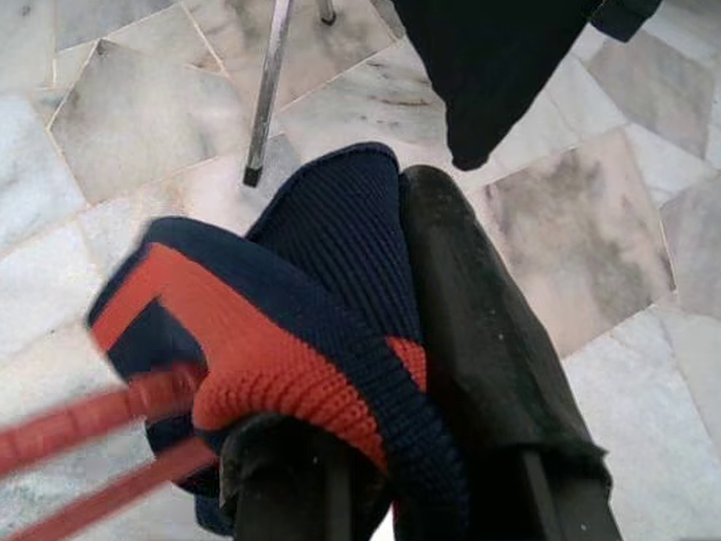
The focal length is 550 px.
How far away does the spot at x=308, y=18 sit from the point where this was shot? 1063mm
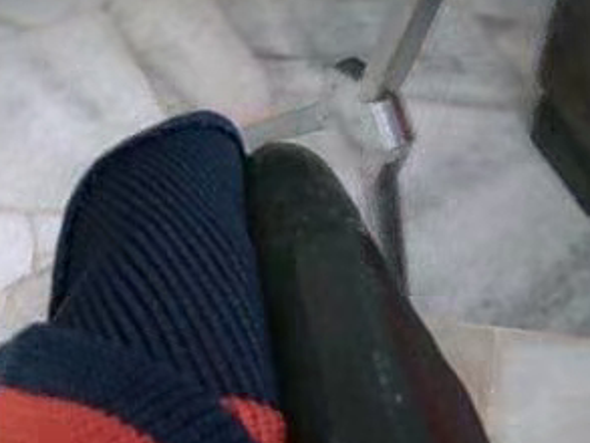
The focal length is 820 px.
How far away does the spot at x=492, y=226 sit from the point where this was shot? 935mm
